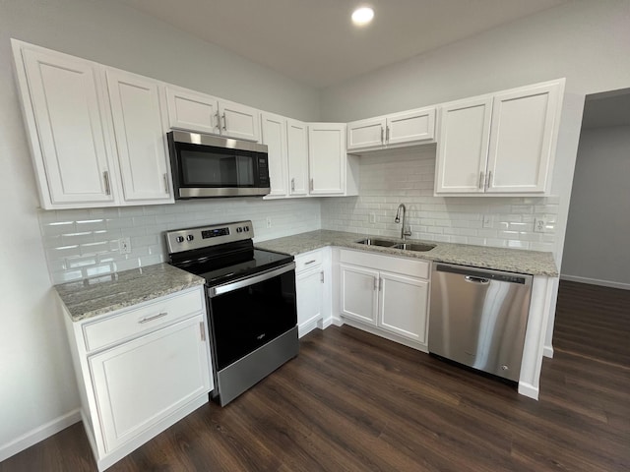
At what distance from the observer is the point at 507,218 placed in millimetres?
2385

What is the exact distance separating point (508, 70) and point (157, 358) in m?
3.45

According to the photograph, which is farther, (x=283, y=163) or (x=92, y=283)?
(x=283, y=163)

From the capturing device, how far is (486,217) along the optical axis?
2.48m

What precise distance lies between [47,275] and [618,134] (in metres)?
6.59

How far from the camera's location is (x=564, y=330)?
2.78 metres

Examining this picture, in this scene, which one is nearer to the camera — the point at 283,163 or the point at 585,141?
the point at 283,163

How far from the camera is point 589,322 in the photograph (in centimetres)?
296

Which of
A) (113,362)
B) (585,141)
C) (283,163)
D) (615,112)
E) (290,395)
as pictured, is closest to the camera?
(113,362)

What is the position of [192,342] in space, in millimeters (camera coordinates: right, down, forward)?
(-817, 712, 1753)

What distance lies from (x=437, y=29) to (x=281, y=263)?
7.77ft

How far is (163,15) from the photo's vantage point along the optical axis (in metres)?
1.97

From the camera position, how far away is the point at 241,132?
2270mm

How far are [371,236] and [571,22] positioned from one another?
7.77ft

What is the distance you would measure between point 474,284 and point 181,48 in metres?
3.05

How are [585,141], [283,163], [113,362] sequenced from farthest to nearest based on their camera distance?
1. [585,141]
2. [283,163]
3. [113,362]

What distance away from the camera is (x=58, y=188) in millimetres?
1468

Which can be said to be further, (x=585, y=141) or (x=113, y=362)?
(x=585, y=141)

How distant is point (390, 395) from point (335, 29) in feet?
9.71

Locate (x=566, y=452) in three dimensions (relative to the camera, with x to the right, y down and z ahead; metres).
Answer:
(1.46, 1.26, 1.52)

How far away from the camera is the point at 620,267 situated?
12.8 ft

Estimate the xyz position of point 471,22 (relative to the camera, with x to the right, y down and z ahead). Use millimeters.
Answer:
(1266, -1737, 2135)

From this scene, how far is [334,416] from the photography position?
5.95 ft
